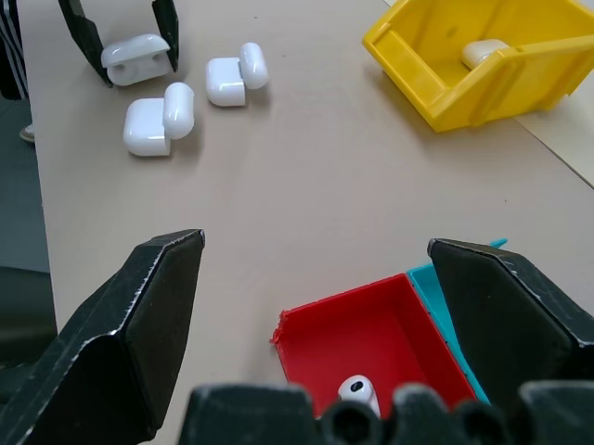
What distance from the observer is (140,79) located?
312 mm

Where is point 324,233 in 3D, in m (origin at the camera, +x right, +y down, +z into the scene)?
(0.022, 0.007, 0.242)

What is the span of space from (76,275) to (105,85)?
184 mm

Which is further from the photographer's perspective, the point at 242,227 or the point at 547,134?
the point at 547,134

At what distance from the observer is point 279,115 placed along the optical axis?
1.011 feet

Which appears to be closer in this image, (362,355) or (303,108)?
(362,355)

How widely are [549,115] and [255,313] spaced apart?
33.0cm

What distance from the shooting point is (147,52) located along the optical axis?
296 mm

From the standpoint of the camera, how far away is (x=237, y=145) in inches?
11.18

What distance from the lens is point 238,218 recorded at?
244 millimetres

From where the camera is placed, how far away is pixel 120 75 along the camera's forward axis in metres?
0.30

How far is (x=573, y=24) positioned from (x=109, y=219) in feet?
1.32

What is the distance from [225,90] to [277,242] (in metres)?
0.14

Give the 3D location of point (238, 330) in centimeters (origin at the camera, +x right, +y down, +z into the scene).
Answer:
(-2.9, 5.9, 19.9)

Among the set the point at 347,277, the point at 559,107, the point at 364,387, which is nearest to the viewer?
the point at 364,387

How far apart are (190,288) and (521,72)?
0.999 ft

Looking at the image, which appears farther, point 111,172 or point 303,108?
point 303,108

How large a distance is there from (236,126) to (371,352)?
19.8 centimetres

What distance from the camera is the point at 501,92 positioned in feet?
0.95

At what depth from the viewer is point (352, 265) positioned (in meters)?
0.23

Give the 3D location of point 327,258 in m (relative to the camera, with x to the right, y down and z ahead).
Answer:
(0.022, 0.023, 0.230)

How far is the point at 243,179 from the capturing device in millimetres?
264

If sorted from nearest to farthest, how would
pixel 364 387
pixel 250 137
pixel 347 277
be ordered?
1. pixel 364 387
2. pixel 347 277
3. pixel 250 137
